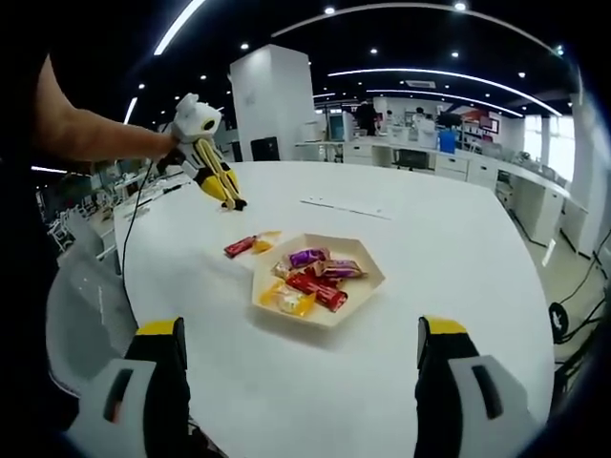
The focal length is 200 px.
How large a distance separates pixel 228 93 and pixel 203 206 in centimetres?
530.0

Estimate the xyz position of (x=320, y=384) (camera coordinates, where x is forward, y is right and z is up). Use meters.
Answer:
(0.179, 0.020, -0.174)

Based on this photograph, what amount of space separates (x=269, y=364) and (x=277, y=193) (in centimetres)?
64.6

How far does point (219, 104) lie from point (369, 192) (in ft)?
19.291

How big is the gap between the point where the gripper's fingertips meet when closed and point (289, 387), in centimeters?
13.5

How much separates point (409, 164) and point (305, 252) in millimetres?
3215

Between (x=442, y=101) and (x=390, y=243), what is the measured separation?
23.964ft

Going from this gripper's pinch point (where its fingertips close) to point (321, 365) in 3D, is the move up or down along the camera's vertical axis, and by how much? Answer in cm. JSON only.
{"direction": "down", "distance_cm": 10.6}

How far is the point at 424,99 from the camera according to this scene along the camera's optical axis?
4618 mm

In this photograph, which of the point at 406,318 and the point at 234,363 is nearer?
the point at 234,363

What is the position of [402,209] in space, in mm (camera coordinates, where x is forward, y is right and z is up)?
(543, 297, 65)

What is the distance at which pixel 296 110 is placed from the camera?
2.901 m

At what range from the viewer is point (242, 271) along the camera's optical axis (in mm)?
374

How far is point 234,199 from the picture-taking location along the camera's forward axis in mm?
322

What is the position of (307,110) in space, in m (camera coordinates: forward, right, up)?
(3.095, 0.099, 2.141)

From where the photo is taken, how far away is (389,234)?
1.432 ft

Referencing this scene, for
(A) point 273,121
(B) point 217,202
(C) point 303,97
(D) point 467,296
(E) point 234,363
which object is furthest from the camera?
(C) point 303,97

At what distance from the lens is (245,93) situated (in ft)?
9.037

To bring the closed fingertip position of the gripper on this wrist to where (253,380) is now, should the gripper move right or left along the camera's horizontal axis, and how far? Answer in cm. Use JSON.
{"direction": "left", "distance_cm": 7.0}

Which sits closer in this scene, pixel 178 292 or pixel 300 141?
pixel 178 292

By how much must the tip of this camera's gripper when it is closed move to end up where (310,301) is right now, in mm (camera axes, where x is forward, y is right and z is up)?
(147, 1, -44)

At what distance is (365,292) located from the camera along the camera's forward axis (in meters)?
0.292

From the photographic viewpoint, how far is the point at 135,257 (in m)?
0.451

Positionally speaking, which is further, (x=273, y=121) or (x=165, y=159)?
(x=273, y=121)

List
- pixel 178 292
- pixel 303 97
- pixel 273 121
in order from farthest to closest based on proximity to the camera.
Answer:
pixel 303 97, pixel 273 121, pixel 178 292

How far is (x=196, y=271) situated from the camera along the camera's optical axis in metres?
0.385

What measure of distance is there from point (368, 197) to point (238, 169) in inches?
42.17
